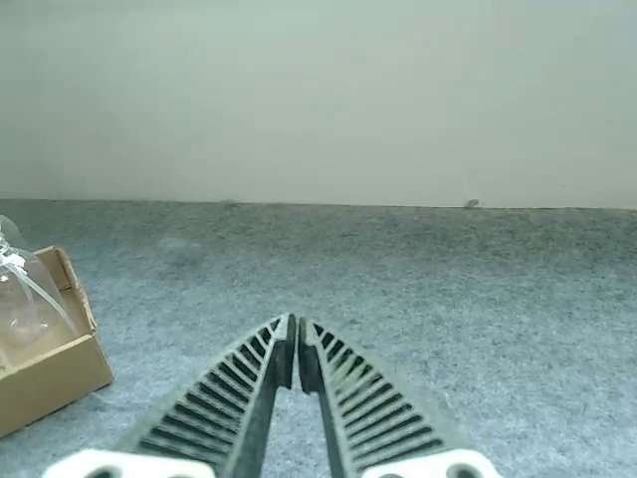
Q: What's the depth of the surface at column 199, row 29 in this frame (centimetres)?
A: Estimated at 43.0 centimetres.
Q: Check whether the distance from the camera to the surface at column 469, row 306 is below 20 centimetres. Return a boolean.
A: False
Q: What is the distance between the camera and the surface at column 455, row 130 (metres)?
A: 0.419 metres or so.
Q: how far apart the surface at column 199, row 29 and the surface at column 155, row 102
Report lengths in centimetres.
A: Somewhere around 9.7 centimetres.
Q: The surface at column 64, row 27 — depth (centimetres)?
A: Approximately 46.4 centimetres.
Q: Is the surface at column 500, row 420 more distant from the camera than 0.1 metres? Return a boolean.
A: True
